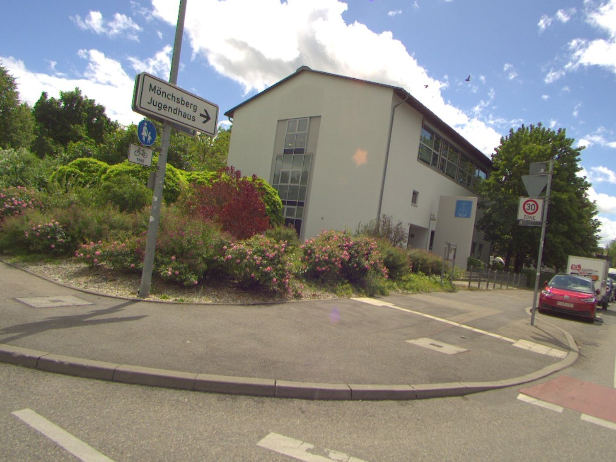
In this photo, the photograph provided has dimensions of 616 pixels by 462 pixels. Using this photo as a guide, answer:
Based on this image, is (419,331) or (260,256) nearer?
(419,331)

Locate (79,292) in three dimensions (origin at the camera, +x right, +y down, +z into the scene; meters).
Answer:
(-4.10, 1.08, 7.59)

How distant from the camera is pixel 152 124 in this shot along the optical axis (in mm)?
7275

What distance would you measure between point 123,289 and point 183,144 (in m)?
24.7

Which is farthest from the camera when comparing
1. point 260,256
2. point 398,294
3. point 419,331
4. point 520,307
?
point 520,307

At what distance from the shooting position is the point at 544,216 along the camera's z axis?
1000 centimetres

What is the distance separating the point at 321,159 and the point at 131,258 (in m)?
21.2

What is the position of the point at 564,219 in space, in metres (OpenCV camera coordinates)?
(23.08, -0.96, 35.48)

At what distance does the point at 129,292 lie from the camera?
7877 mm

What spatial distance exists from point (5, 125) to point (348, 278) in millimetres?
26545

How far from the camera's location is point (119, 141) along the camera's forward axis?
94.6 feet

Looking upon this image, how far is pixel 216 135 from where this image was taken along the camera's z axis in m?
8.31

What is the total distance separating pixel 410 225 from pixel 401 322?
21.5 metres

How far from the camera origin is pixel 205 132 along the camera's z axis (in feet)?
26.1

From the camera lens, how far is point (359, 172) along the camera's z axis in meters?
26.6

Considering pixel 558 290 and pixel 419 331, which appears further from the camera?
pixel 558 290

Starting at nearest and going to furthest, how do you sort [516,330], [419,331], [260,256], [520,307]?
[419,331] → [260,256] → [516,330] → [520,307]

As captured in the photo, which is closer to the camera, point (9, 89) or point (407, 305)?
point (407, 305)

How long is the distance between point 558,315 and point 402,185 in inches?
566

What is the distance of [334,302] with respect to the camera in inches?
373

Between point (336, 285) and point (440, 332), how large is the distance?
152 inches

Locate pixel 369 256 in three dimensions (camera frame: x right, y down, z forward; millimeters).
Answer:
(1862, 735, 12253)

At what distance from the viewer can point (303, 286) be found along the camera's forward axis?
10262mm
